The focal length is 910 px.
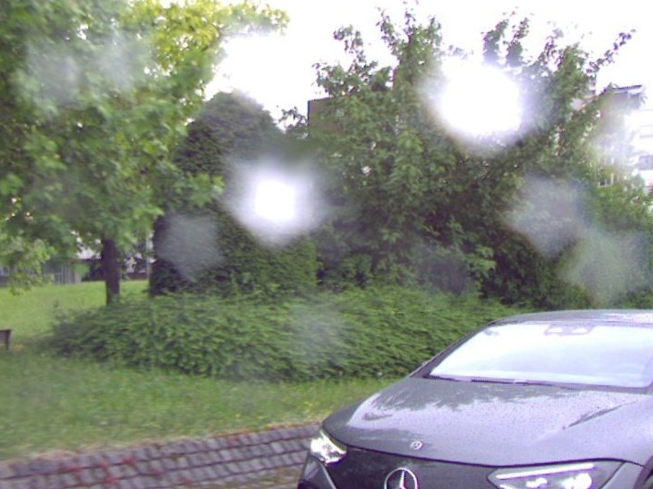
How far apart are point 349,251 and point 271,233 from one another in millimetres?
2798

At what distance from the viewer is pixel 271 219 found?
11684mm

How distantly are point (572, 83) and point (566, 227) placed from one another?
2.30m

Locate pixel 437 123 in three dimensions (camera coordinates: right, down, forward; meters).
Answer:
(1.60, -1.77, 14.92)

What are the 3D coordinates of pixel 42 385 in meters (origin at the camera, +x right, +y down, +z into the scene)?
(-2.57, 1.25, 8.03)

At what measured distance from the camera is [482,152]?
1393 cm

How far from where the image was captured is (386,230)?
13808mm

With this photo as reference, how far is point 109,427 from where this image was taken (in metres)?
6.81

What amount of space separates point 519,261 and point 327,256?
11.5 ft

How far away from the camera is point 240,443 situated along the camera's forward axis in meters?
7.40

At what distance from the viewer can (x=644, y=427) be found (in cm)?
506

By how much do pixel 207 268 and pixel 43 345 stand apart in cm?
228

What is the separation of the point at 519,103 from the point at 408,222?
223cm

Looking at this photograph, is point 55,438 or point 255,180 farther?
point 255,180

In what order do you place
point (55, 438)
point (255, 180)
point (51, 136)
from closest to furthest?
point (55, 438) < point (51, 136) < point (255, 180)

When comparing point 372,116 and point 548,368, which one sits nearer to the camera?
point 548,368

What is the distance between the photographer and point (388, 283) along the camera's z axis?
12.9 m

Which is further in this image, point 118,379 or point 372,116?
point 372,116

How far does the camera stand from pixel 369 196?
1385 centimetres

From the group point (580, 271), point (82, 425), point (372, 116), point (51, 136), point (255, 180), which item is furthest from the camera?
point (580, 271)

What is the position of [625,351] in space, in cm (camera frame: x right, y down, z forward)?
(234, 85, 816)

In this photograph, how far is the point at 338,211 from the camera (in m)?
14.2

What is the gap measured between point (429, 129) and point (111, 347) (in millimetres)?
7121
